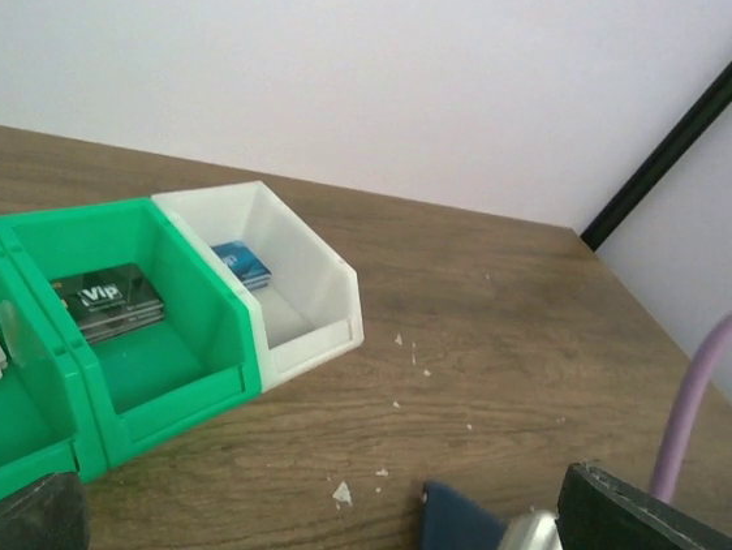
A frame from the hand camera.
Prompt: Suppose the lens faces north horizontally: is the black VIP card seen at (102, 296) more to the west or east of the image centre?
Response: West

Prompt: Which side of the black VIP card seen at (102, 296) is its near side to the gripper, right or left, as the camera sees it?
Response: Right

